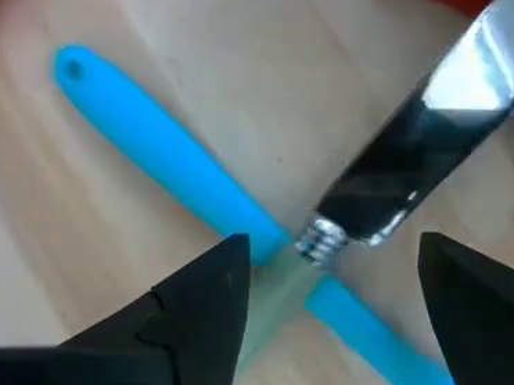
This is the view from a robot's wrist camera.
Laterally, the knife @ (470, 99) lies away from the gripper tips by 0.02 meters to the right.
